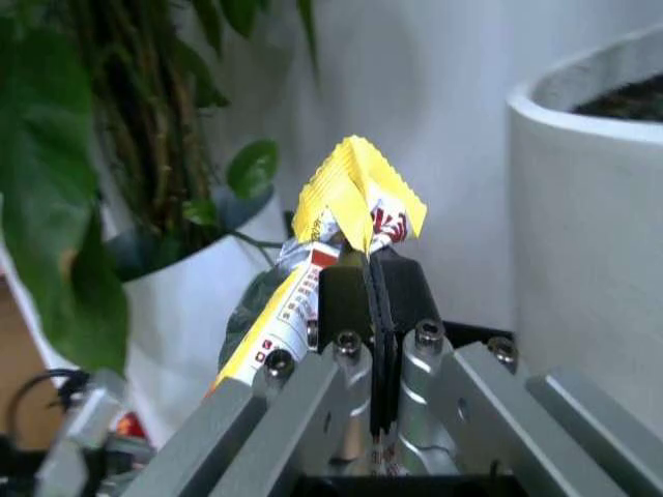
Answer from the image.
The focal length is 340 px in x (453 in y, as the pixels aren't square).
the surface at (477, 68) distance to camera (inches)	26
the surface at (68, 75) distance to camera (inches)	13
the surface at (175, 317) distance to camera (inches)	21
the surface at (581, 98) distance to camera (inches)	14
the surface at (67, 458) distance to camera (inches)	13
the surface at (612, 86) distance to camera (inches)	14
